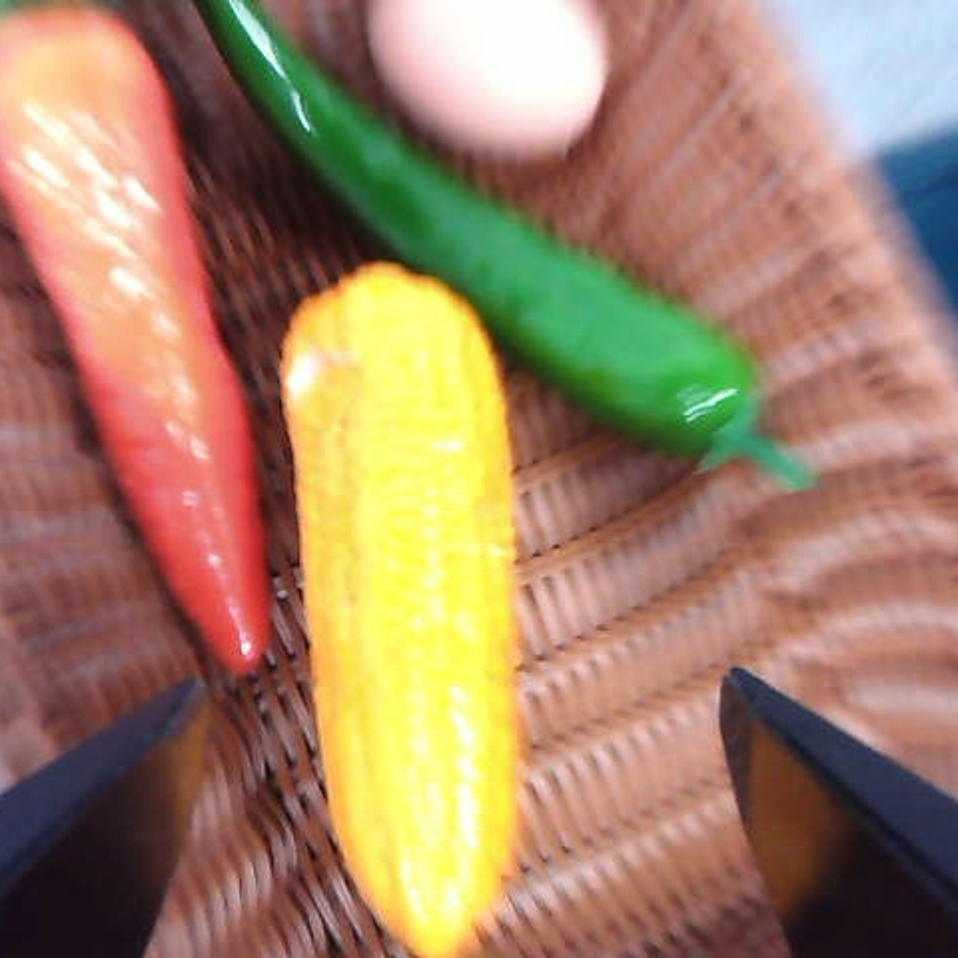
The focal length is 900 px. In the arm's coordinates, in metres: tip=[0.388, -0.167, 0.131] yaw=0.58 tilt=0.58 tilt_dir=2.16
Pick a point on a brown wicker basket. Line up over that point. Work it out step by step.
Brown wicker basket: pixel (903, 593)
Spot straight below the gripper: (477, 695)
Gap right in the image ≈ 0.091 m
Gap up in the image ≈ 0.020 m
Image right, in the arm's axes = (cos(yaw), sin(yaw)) = (cos(0.58), sin(0.58)) = (0.836, 0.548)
Image up, in the arm's axes = (-sin(yaw), cos(yaw)) = (-0.548, 0.836)
Move = gap right × image right + gap up × image up = 0.091 × (0.836, 0.548) + 0.020 × (-0.548, 0.836) = (0.065, 0.067) m
Goal = tip + move = (0.388, -0.167) + (0.065, 0.067) = (0.453, -0.100) m
Length of the move = √(0.065² + 0.067²) = 0.093 m
Already lined up (within 0.02 m)? 0.093 ≥ 0.02, so no
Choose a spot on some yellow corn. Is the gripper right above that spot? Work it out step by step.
Yellow corn: pixel (394, 388)
Spot straight below the gripper: (477, 695)
Gap right in the image ≈ -0.016 m
Gap up in the image ≈ 0.060 m
Image right, in the arm's axes = (cos(yaw), sin(yaw)) = (cos(0.58), sin(0.58)) = (0.836, 0.548)
Image up, in the arm's axes = (-sin(yaw), cos(yaw)) = (-0.548, 0.836)
Move = gap right × image right + gap up × image up = -0.016 × (0.836, 0.548) + 0.060 × (-0.548, 0.836) = (-0.046, 0.041) m
Goal = tip + move = (0.388, -0.167) + (-0.046, 0.041) = (0.342, -0.126) m
Length of the move = √((-0.046)² + 0.041²) = 0.062 m
Lined up (within 0.02 m)? 0.062 ≥ 0.02, so no
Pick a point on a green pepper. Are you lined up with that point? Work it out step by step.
Green pepper: pixel (633, 354)
Spot straight below the gripper: (477, 695)
Gap right in the image ≈ 0.035 m
Gap up in the image ≈ 0.073 m
Image right, in the arm's axes = (cos(yaw), sin(yaw)) = (cos(0.58), sin(0.58)) = (0.836, 0.548)
Image up, in the arm's axes = (-sin(yaw), cos(yaw)) = (-0.548, 0.836)
Move = gap right × image right + gap up × image up = 0.035 × (0.836, 0.548) + 0.073 × (-0.548, 0.836) = (-0.011, 0.080) m
Goal = tip + move = (0.388, -0.167) + (-0.011, 0.080) = (0.377, -0.087) m
Length of the move = √((-0.011)² + 0.080²) = 0.081 m
Lined up (within 0.02 m)? 0.081 ≥ 0.02, so no
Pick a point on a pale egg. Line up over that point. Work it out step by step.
Pale egg: pixel (495, 74)
Spot straight below the gripper: (477, 695)
Gap right in the image ≈ 0.006 m
Gap up in the image ≈ 0.141 m
Image right, in the arm's axes = (cos(yaw), sin(yaw)) = (cos(0.58), sin(0.58)) = (0.836, 0.548)
Image up, in the arm's axes = (-sin(yaw), cos(yaw)) = (-0.548, 0.836)
Move = gap right × image right + gap up × image up = 0.006 × (0.836, 0.548) + 0.141 × (-0.548, 0.836) = (-0.072, 0.121) m
Goal = tip + move = (0.388, -0.167) + (-0.072, 0.121) = (0.316, -0.046) m
Length of the move = √((-0.072)² + 0.121²) = 0.141 m
Already lined up (within 0.02 m)? 0.141 ≥ 0.02, so no
